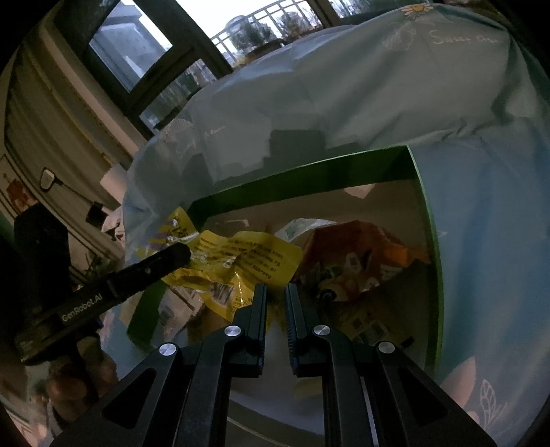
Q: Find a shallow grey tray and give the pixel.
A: No shallow grey tray in view, so I can't say.
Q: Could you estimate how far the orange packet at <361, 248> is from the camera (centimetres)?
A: Looks like 12.0 cm.
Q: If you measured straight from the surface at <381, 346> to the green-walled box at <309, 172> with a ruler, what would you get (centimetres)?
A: Around 15.9 cm, point to point.
